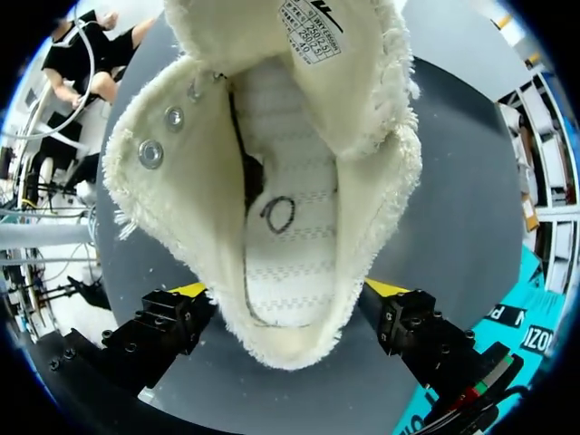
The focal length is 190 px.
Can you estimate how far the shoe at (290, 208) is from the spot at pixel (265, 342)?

My estimate is 3.6 in.

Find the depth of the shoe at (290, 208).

It's about 5.0 in away.

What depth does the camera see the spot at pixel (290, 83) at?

I'd say 5.4 in.

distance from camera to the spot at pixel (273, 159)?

About 5.1 in from the camera.

